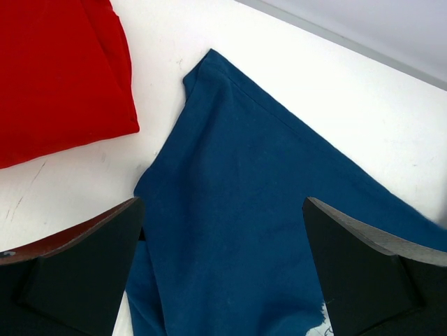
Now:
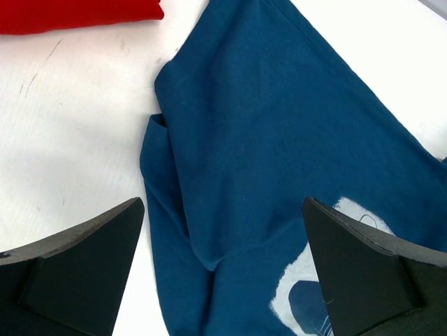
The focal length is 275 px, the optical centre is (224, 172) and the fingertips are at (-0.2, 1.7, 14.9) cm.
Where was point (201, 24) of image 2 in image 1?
[178, 127]
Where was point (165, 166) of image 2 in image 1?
[146, 277]
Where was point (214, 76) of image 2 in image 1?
[192, 180]
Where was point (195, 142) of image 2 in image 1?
[175, 252]
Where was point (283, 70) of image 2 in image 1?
[263, 160]
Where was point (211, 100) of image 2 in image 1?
[190, 205]
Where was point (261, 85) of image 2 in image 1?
[240, 180]
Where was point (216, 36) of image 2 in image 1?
[192, 137]
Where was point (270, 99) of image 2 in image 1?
[251, 193]
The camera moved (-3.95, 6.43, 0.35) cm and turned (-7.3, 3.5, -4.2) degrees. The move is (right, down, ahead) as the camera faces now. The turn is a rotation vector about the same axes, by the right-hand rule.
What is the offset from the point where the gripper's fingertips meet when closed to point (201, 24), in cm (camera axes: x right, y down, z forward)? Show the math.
Same point in image 1: (178, 127)
Lens distortion: small
Without the rotation = (178, 127) rotated by (7.3, -3.5, 4.2) degrees = (164, 85)
Shift in y = 85 − 24 = 61 px
Pixels from centre = 85 − 172 = -87 px
Depth = (focal length × move down − pixels from centre × move ahead) ÷ shift = (275 × 6.43 − (-87) × 0.35) ÷ 61 = (1768.25 − (-30.45)) ÷ 61 = 1798.7 ÷ 61 = 29.5 cm
Right of the camera = (x − centre x) × depth ÷ focal length = (201 − 224) × 29.5 ÷ 275 = -2.5 cm
Down from the camera = (y − centre y) × depth ÷ focal length = (24 − 172) × 29.5 ÷ 275 = -15.9 cm
Offset = (right, down, depth) − fingertips = (-2.5, -15.9, 29.5) − (-0.2, 1.7, 14.9) = (-2.3, -17.6, 14.6) cm
Between the fingers? no
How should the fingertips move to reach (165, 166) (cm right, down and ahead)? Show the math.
Same point in image 1: (146, 277)
Lens distortion: small
Without the rotation = (146, 277) rotated by (7.3, -3.5, 4.2) degrees = (125, 234)
Shift in y = 234 − 166 = 68 px
Pixels from centre = 234 − 172 = 62 px
Depth = (focal length × move down − pixels from centre × move ahead) ÷ shift = (275 × 6.43 − 62 × 0.35) ÷ 68 = (1768.25 − 21.7) ÷ 68 = 1746.55 ÷ 68 = 25.7 cm
Right of the camera = (x − centre x) × depth ÷ focal length = (165 − 224) × 25.7 ÷ 275 = -5.5 cm
Down from the camera = (y − centre y) × depth ÷ focal length = (166 − 172) × 25.7 ÷ 275 = -0.6 cm
Offset = (right, down, depth) − fingertips = (-5.5, -0.6, 25.7) − (-0.2, 1.7, 14.9) = (-5.3, -2.3, 10.8) cm
Between the fingers? no
